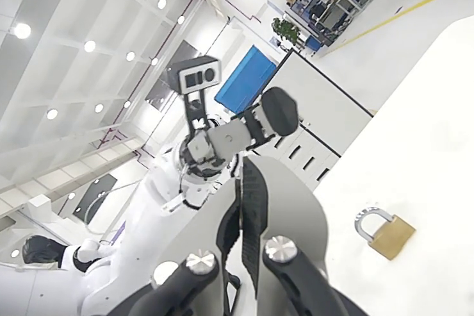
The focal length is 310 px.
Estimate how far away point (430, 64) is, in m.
0.491
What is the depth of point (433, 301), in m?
0.244
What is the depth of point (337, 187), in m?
0.529
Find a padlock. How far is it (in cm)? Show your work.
Pixel: (389, 241)
Edge pixels: (369, 245), (391, 215)
Size in the image = sqrt((391 - 369)^2 + (245 - 215)^2) = 37 px
Actual size: about 3.7 cm
Depth = focal length * actual size / size in the image = 310 * 3.7 / 37 = 31.0 cm
